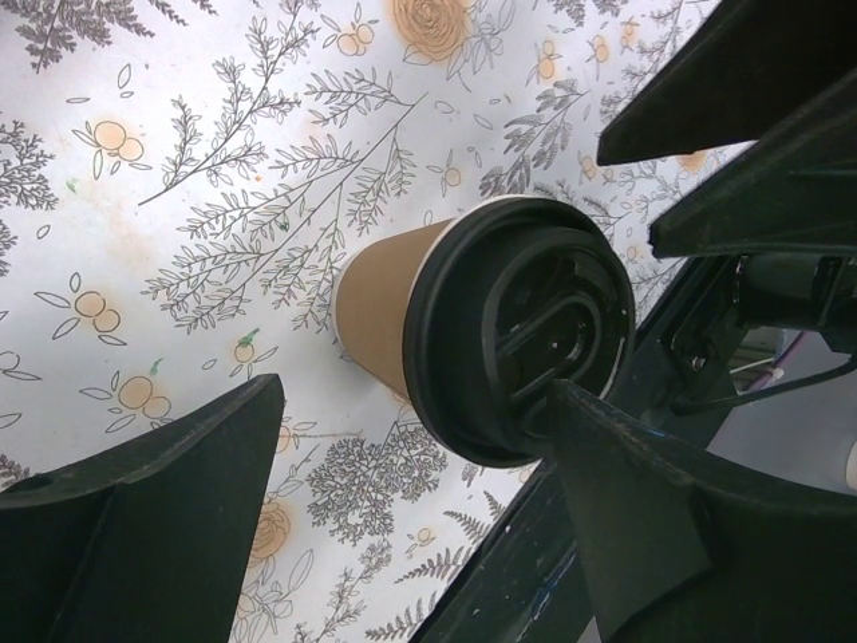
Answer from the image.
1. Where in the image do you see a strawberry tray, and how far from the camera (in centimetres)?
I can't spot any strawberry tray.
2. Locate the cup with one point.
(382,322)
